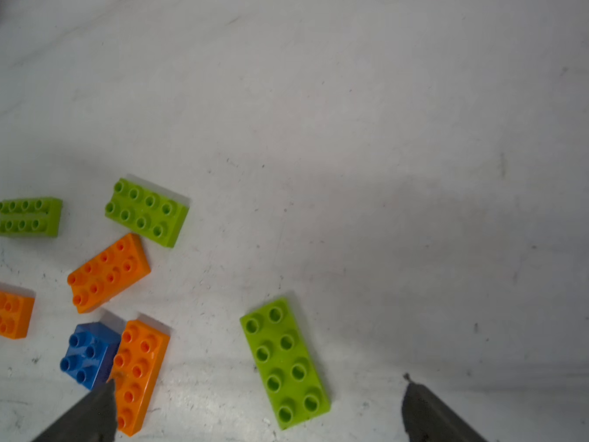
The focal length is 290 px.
**Question:** Estimate the camera's range to the blue brick at pixel (90, 355). Answer in centimeters. A rough figure will do. Tell me briefly.
**Answer:** Maybe 19 cm.

**Question:** What's the range from the camera to point (163, 155), in centimeters? A rough figure will do. Tell me briefly.
**Answer:** Approximately 23 cm.

**Question:** In this picture, how far from the camera is point (375, 21), in centimeters? A rough figure will do. Tell me briefly.
**Answer:** 22 cm.

**Question:** what depth is point (345, 54) at
Answer in centimeters. A rough figure will do. Answer in a sentence.
**Answer:** The depth is 22 cm.

**Question:** Give me the depth of point (363, 108). Answer in centimeters. A rough figure will do. Tell me briefly.
**Answer:** Around 21 cm.

**Question:** Could you estimate how far point (177, 24) is from the camera, in centimeters? A rough figure will do. Tell me briefly.
**Answer:** 26 cm from the camera.

**Question:** Looking at this photo, is point (163, 287) or point (94, 63) farther from where the picture was taken? Answer in a sentence.
**Answer:** The farther one is point (94, 63).

